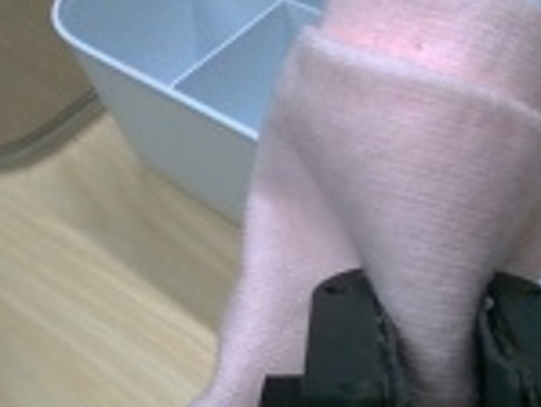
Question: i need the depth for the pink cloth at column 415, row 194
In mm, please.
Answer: 88 mm

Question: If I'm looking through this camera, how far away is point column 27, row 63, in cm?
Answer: 44.5 cm

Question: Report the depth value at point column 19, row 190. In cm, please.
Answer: 38.0 cm

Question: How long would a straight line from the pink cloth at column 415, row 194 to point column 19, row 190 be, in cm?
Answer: 32.0 cm

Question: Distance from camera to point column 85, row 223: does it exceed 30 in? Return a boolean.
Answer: false

